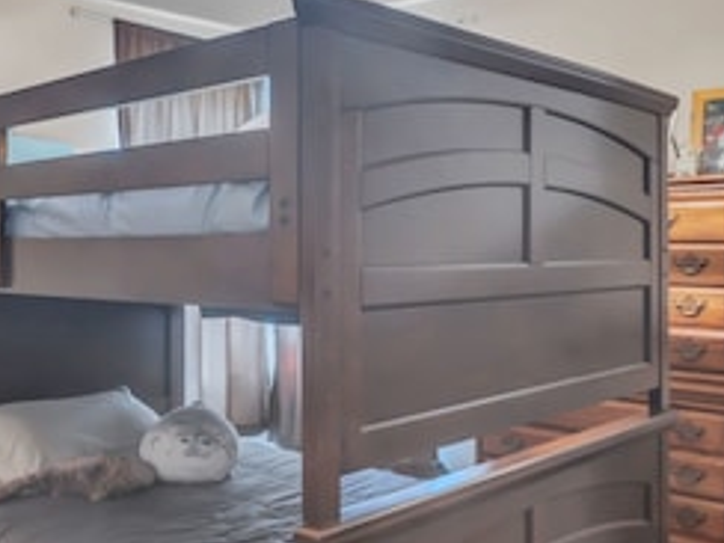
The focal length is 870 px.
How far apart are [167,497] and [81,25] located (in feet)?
7.41

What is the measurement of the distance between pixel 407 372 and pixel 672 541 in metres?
1.91

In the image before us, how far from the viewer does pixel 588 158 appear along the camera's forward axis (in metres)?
2.03

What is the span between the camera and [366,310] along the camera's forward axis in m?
1.43

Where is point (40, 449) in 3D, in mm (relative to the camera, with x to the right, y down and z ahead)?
(-932, 514, 2397)

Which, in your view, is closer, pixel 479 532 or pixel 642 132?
pixel 479 532

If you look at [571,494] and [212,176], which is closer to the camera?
[212,176]

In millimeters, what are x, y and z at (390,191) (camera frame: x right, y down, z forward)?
(37, -135, 1473)

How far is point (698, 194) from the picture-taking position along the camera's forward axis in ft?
9.95

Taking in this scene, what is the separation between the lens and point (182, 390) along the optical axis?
346 cm

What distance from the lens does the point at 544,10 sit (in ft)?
12.5

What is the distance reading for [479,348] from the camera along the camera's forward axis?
67.1 inches

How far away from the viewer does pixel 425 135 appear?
154 cm

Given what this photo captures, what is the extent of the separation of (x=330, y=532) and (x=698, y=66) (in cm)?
268

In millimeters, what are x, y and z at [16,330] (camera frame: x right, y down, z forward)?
(-1219, 210, 2896)

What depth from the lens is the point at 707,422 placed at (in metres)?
2.99

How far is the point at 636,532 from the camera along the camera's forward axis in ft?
7.65

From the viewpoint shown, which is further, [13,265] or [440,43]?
[13,265]

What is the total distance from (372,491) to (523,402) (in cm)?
78

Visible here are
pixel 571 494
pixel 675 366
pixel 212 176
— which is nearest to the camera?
pixel 212 176

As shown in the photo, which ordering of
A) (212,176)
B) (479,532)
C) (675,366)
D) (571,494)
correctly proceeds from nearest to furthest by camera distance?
(212,176)
(479,532)
(571,494)
(675,366)

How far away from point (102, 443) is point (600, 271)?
1496mm

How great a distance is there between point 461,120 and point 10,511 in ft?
5.02
